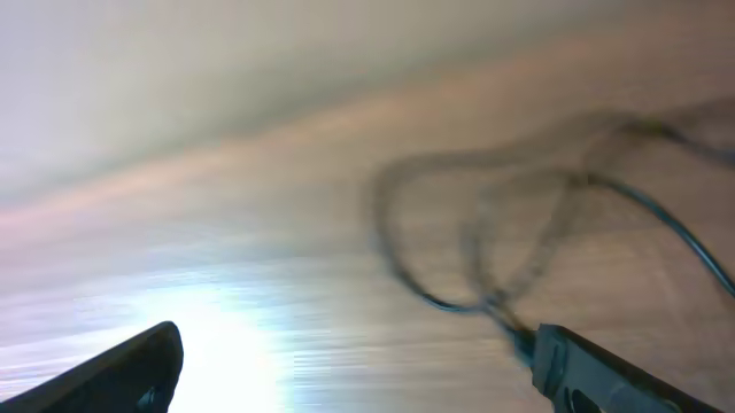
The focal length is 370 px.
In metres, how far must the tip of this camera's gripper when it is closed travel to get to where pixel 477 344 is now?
0.12

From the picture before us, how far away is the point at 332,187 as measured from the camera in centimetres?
25.7

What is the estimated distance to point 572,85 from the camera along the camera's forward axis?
0.23 m

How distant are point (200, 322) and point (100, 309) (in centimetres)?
10.0

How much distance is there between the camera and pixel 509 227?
0.21 m

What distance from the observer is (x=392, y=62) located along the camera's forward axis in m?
0.26

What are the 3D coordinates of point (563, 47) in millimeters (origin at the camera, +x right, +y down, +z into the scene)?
(128, -101, 237)

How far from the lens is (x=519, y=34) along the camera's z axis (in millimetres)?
247

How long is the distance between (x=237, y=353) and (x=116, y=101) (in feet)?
0.69

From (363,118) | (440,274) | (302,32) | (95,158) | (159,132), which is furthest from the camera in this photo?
(95,158)

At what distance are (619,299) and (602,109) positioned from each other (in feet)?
0.36

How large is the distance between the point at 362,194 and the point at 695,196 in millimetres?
178

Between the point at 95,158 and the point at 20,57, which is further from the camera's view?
the point at 95,158

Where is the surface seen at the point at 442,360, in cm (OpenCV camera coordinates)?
(4.1, 8.2, 19.5)

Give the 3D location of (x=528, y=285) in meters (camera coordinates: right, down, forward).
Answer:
(0.086, 0.042, 0.194)

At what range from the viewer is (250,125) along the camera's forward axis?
30.5cm

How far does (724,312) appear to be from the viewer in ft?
0.54

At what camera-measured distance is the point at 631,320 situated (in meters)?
0.17

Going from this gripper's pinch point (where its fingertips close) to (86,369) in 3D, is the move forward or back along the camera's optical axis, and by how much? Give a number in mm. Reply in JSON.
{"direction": "back", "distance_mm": 28}

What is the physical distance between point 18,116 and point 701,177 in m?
0.45

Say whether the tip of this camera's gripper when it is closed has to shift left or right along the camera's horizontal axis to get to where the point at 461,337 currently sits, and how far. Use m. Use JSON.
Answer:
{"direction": "right", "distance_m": 0.052}

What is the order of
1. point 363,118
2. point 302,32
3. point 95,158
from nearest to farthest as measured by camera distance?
point 302,32
point 363,118
point 95,158

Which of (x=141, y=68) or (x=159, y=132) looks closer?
(x=141, y=68)

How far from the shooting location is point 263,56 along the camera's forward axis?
252mm

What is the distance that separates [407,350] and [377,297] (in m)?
0.03

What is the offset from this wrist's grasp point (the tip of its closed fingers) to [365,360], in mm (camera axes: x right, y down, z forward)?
(1, 52, 113)

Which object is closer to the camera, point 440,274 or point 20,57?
point 440,274
